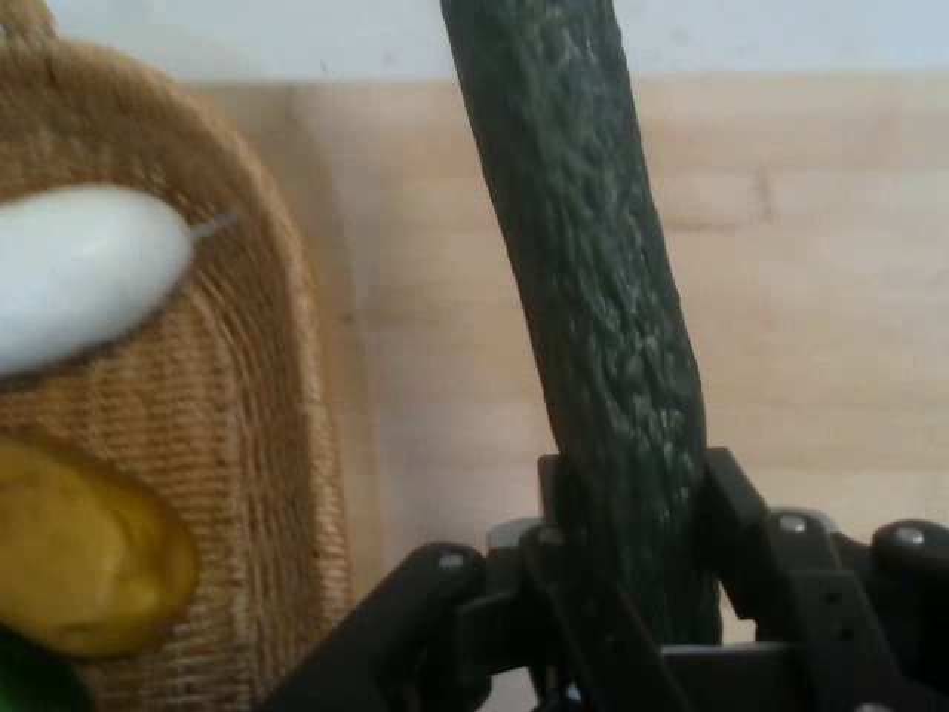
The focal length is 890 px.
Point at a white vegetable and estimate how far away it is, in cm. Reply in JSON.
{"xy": [94, 255], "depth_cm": 29.7}
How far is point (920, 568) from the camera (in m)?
0.134
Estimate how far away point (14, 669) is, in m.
0.255
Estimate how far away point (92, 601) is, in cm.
25.6
